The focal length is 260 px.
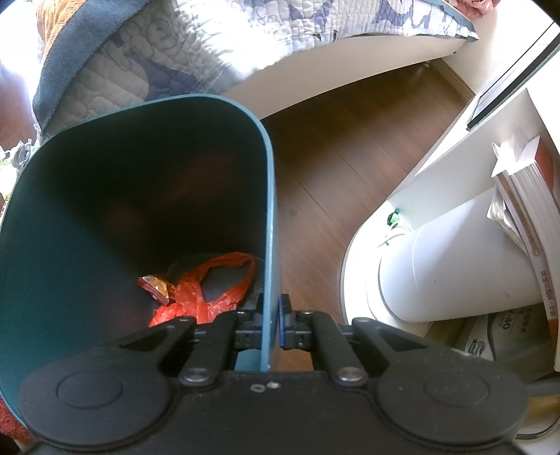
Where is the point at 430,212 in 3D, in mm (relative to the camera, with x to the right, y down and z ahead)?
(260, -40, 375)

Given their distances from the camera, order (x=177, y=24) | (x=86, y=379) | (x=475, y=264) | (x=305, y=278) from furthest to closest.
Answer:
(x=305, y=278), (x=475, y=264), (x=177, y=24), (x=86, y=379)

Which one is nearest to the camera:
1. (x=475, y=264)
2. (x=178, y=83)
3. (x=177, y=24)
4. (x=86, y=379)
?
(x=86, y=379)

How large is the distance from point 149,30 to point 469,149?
1.221 ft

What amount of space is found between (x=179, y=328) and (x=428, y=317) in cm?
35.5

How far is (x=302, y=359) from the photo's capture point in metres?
0.332

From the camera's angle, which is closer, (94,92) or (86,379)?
(86,379)

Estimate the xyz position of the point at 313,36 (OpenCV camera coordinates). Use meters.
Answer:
(0.031, -0.156, 0.156)

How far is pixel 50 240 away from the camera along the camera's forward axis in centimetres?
13.7

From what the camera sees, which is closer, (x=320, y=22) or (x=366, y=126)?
(x=320, y=22)

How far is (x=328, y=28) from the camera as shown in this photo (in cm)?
16.0

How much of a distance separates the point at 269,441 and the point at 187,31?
158 millimetres

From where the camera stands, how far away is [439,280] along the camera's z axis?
0.857ft

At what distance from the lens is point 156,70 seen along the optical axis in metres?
0.121

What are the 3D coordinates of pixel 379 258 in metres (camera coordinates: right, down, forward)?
(0.171, 0.035, 0.395)

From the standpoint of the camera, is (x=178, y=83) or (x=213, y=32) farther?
(x=178, y=83)

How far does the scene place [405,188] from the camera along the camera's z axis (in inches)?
15.80

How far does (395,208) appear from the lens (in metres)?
0.431

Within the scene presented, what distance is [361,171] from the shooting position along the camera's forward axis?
1.469ft

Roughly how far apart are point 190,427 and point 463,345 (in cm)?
41.9

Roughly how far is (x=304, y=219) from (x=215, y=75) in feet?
0.953

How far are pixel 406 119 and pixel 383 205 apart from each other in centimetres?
30.9

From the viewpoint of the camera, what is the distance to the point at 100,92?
4.44 inches
